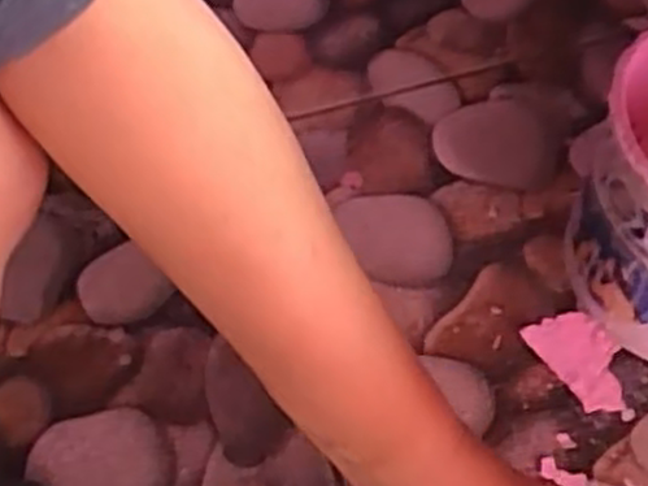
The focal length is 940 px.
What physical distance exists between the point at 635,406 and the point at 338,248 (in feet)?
1.294

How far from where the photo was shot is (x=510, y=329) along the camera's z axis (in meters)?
0.689

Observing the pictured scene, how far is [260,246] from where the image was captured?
1.070ft

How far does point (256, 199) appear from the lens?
12.69 inches

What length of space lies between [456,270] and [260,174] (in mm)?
410

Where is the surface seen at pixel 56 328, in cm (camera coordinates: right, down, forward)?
(-19.6, 6.1, 70.5)

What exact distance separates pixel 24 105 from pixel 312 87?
501 mm

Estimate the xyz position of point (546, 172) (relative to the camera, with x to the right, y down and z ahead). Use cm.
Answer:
(18.1, -5.8, 75.9)

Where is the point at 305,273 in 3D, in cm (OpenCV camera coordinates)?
(-0.6, 1.0, 33.3)

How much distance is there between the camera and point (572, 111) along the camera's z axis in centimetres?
78.6

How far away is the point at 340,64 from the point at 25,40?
0.566 metres

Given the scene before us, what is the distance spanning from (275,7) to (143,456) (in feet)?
1.394

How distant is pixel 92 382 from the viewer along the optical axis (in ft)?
2.236

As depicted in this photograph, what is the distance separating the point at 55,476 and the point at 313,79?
1.241 feet

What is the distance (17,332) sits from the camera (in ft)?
2.322

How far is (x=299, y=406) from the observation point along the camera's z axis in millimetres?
366

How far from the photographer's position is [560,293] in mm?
702

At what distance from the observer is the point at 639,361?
26.51 inches
